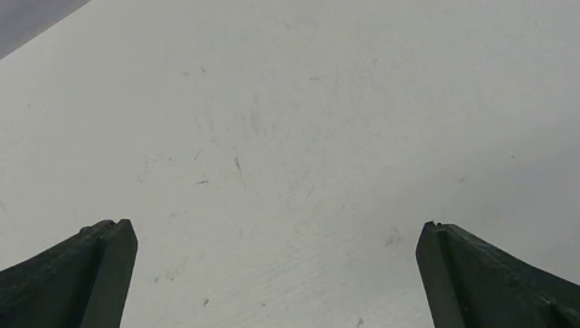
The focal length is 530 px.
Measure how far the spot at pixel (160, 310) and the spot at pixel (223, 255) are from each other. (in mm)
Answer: 58 millimetres
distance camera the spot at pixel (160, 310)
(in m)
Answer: 0.365 metres
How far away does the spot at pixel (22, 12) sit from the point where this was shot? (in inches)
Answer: 23.0 inches
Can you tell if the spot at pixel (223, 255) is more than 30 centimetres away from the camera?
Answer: yep
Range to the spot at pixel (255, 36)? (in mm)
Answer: 442 millimetres
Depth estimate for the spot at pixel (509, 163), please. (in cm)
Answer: 31.8 centimetres
